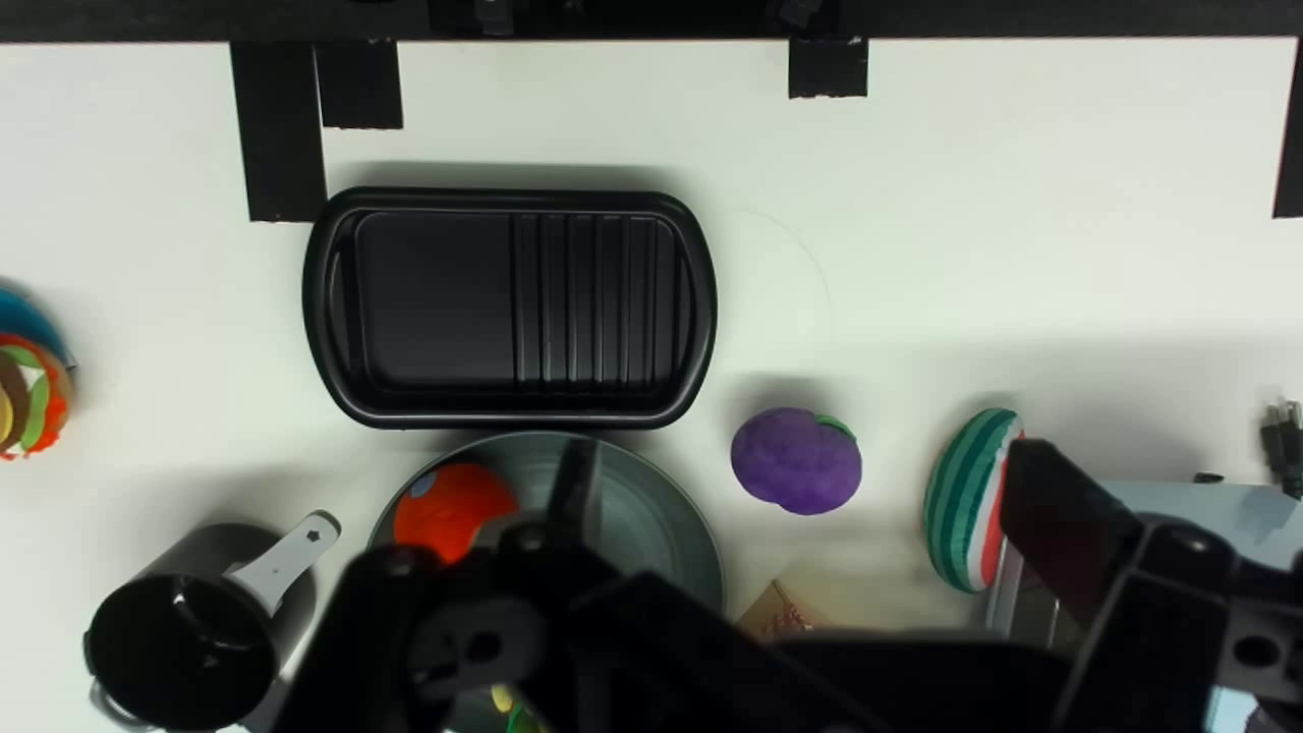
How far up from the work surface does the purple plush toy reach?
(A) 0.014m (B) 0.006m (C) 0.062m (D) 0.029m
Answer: C
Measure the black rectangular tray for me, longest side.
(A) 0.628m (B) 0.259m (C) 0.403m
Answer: B
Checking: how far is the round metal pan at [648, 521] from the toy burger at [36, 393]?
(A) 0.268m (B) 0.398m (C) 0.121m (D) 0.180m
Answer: B
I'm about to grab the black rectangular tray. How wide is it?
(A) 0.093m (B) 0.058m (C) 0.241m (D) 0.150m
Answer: D
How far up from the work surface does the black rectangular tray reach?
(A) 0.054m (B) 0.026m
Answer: B
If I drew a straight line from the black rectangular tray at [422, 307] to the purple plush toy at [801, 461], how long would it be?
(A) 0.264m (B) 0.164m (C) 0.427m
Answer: A
